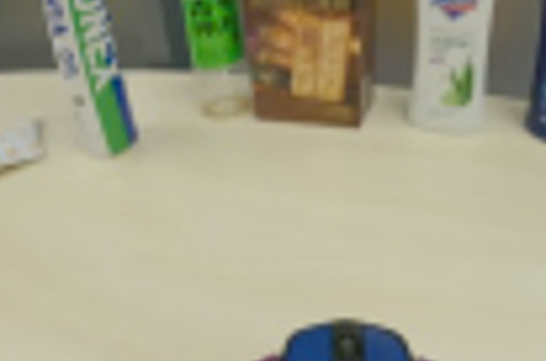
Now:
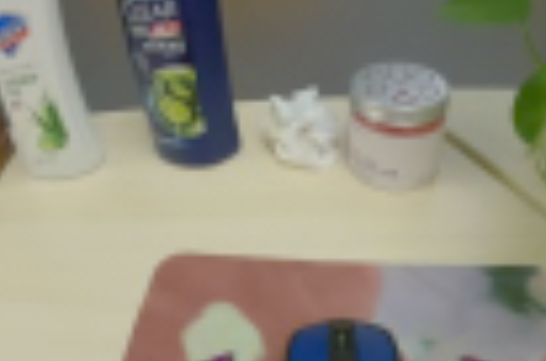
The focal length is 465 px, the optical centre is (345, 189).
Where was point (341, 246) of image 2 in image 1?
out of view
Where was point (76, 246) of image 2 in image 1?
[489, 184]
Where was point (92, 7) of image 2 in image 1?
hidden
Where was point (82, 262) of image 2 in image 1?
[500, 195]
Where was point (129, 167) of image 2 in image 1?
[507, 136]
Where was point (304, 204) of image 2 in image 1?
out of view
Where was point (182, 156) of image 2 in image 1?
out of view
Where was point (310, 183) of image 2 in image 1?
out of view
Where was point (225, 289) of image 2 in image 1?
out of view
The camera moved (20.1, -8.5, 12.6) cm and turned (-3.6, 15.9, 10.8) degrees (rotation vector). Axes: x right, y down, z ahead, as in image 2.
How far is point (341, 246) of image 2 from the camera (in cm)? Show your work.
Same point in image 1: out of view, so can't triangulate
Depth by eye ≈ 29.7 cm
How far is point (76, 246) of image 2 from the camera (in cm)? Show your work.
Same point in image 1: (489, 184)
Lens distortion: too large to triangulate
Depth by eye ≈ 29.0 cm
